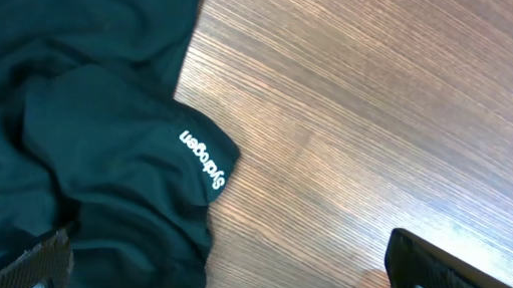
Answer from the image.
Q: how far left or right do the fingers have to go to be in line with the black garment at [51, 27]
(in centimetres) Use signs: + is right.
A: -12.7
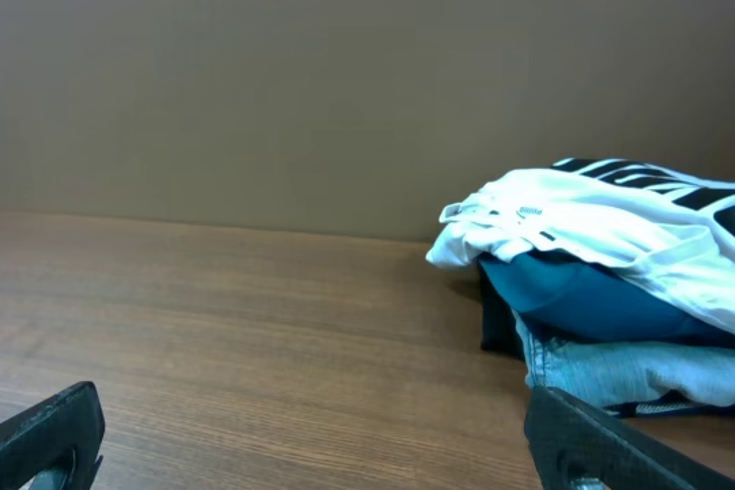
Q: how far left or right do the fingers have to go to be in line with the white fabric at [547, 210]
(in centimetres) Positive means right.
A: +20.0
